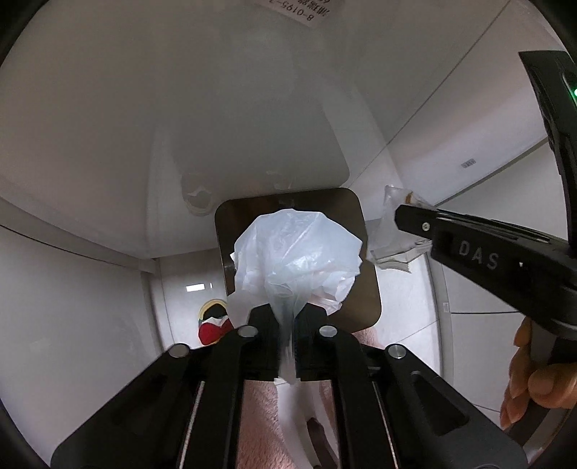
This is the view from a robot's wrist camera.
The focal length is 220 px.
Given the crumpled white plastic bag at <296, 261> and the spot at <270, 126>, return the one farther from the camera. -> the spot at <270, 126>
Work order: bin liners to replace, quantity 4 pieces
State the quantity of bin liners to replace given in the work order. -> The work order gives a quantity of 4 pieces.
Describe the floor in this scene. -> The floor is pale and looks smooth and tiled.
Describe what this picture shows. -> A black gripper is in front of a crumpled white item that looks like a plastic bag, with a dark brown, rounded rectangular object behind it and a hand visible at the right edge.
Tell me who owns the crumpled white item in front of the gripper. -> The photo doesn't show who owns the crumpled white item.
Camera-to-spot at <405, 110> range? -> around 15 cm
